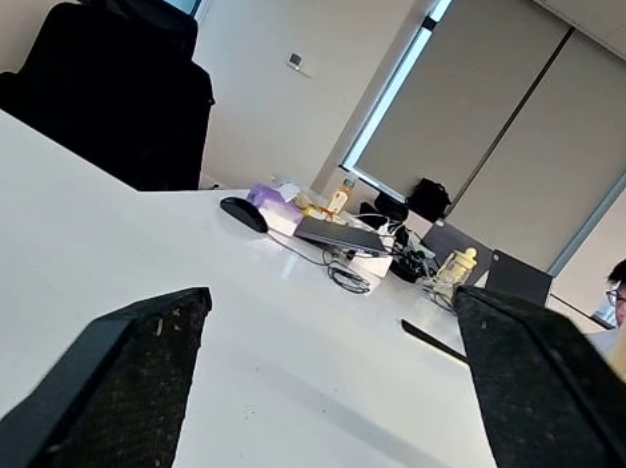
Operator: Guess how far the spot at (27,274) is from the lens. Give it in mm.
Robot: 283 mm.
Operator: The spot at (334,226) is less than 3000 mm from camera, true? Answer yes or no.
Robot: yes
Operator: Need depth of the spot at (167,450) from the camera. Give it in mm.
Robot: Maybe 75 mm.
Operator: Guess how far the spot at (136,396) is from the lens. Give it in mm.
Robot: That's 65 mm.
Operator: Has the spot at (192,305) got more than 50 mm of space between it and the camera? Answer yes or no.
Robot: yes
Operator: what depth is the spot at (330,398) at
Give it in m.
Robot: Depth: 0.345 m.
